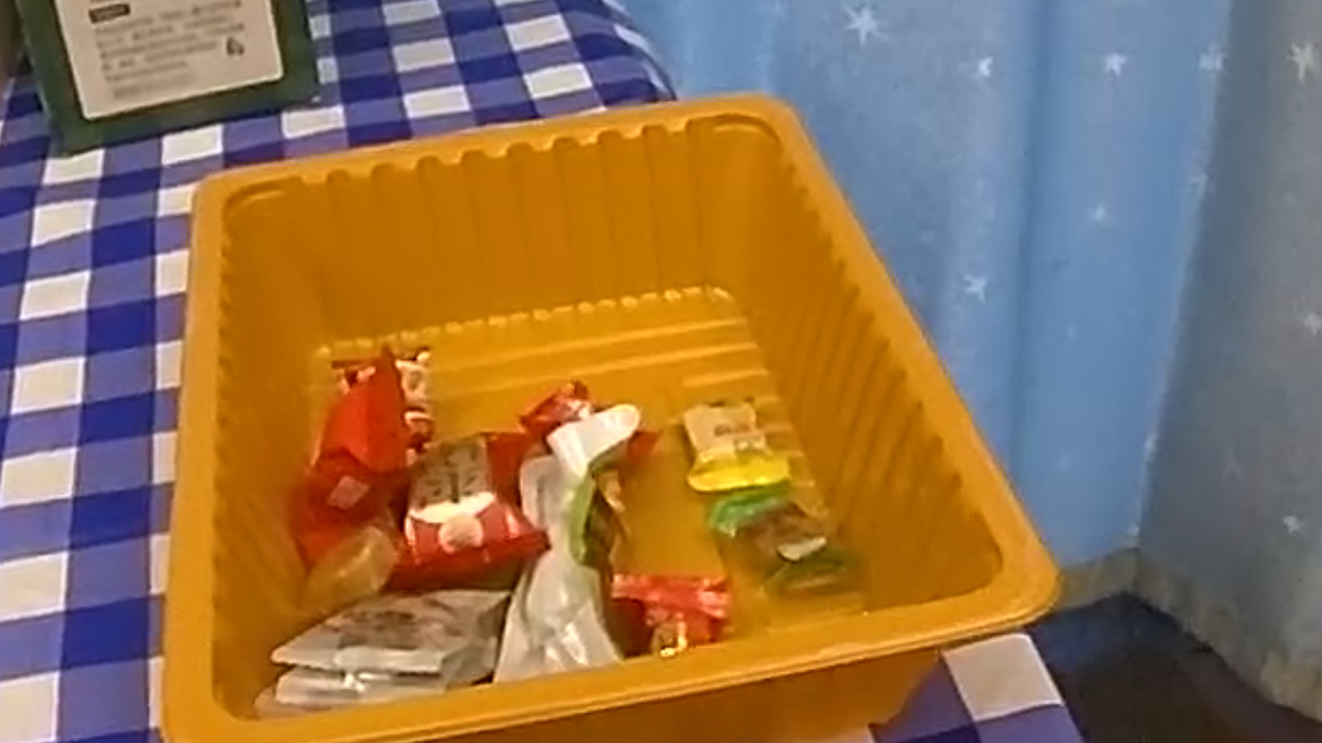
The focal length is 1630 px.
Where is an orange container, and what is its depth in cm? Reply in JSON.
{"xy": [675, 260], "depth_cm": 57.9}
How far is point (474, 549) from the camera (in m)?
0.457
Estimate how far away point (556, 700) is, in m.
0.364
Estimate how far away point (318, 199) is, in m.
0.559
